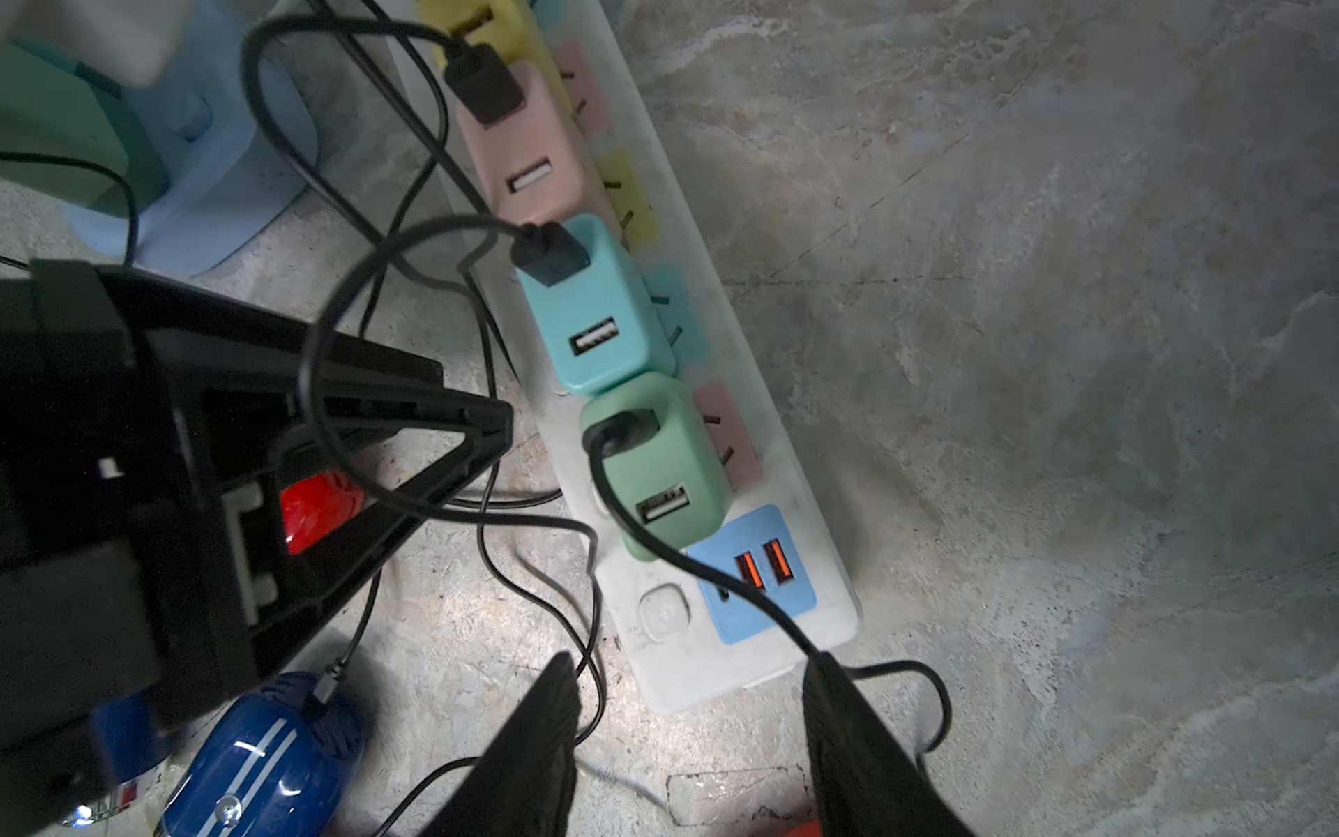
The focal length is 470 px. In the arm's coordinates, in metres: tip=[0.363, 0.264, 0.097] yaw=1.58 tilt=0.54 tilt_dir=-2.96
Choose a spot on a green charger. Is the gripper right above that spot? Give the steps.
Green charger: pixel (667, 478)
Where the gripper would land: (702, 591)
Gap right in the picture ≈ -0.006 m
Gap up in the picture ≈ 0.037 m
Picture right, in the arm's axes = (cos(yaw), sin(yaw)) = (cos(1.58), sin(1.58)) = (-0.009, 1.000)
Picture up, in the arm's axes = (-sin(yaw), cos(yaw)) = (-1.000, -0.009)
Move = gap right · picture right + gap up · picture up = -0.006 · (-0.009, 1.000) + 0.037 · (-1.000, -0.009) = (-0.037, -0.006) m
Goal = tip + move = (0.363, 0.264) + (-0.037, -0.006) = (0.326, 0.258) m
Length of the move = √((-0.037)² + (-0.006)²) = 0.037 m
Lined up (within 0.02 m)? 0.037 ≥ 0.02, so no
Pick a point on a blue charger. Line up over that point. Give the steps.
Blue charger: pixel (597, 321)
Where the gripper would land: (702, 591)
Gap right in the picture ≈ -0.023 m
Gap up in the picture ≈ 0.073 m
Picture right, in the arm's axes = (cos(yaw), sin(yaw)) = (cos(1.58), sin(1.58)) = (-0.009, 1.000)
Picture up, in the arm's axes = (-sin(yaw), cos(yaw)) = (-1.000, -0.009)
Move = gap right · picture right + gap up · picture up = -0.023 · (-0.009, 1.000) + 0.073 · (-1.000, -0.009) = (-0.073, -0.024) m
Goal = tip + move = (0.363, 0.264) + (-0.073, -0.024) = (0.290, 0.240) m
Length of the move = √((-0.073)² + (-0.024)²) = 0.077 m
Lined up before the move (within 0.02 m)? 0.077 ≥ 0.02, so no
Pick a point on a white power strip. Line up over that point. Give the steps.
White power strip: pixel (685, 667)
Where the gripper would land: (702, 591)
Gap right in the picture ≈ -0.005 m
Gap up in the picture ≈ -0.024 m
Picture right, in the arm's axes = (cos(yaw), sin(yaw)) = (cos(1.58), sin(1.58)) = (-0.009, 1.000)
Picture up, in the arm's axes = (-sin(yaw), cos(yaw)) = (-1.000, -0.009)
Move = gap right · picture right + gap up · picture up = -0.005 · (-0.009, 1.000) + (-0.024) · (-1.000, -0.009) = (0.024, -0.005) m
Goal = tip + move = (0.363, 0.264) + (0.024, -0.005) = (0.387, 0.259) m
Length of the move = √(0.024² + (-0.005)²) = 0.025 m
Lined up before the move (within 0.02 m)? 0.025 ≥ 0.02, so no
